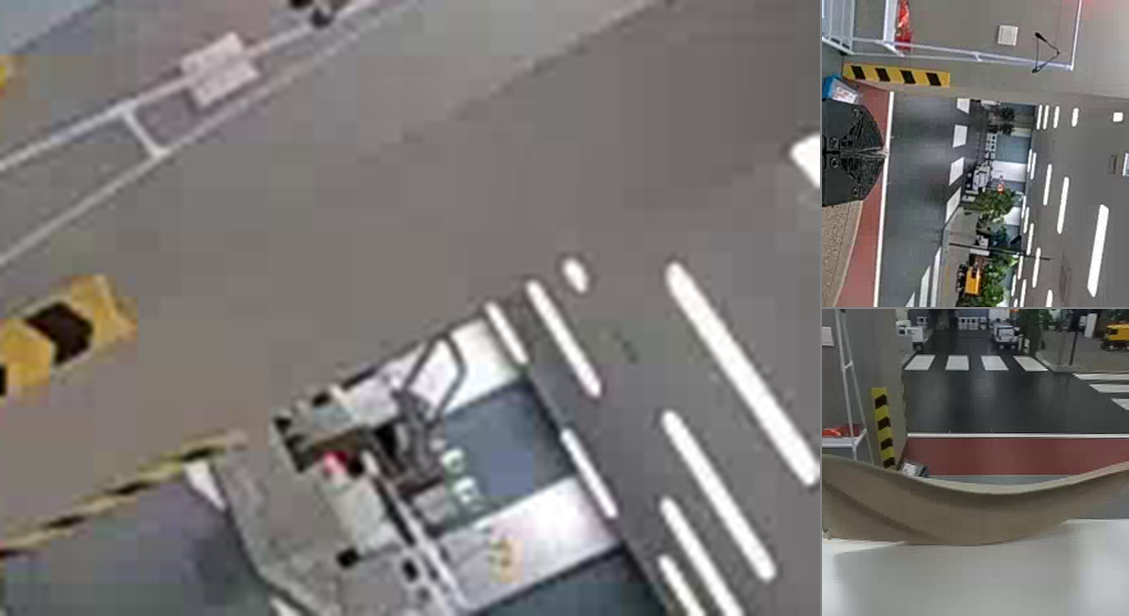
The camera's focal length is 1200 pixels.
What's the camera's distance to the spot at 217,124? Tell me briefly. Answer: That's 6.8 feet.
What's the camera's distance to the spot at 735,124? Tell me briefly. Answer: That's 8.7 feet.
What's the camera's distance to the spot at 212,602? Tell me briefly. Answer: That's 17.2 feet.
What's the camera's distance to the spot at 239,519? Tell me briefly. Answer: That's 22.0 feet.
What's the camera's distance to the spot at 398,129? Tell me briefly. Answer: That's 7.1 feet.
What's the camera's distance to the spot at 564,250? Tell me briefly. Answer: That's 9.1 feet.
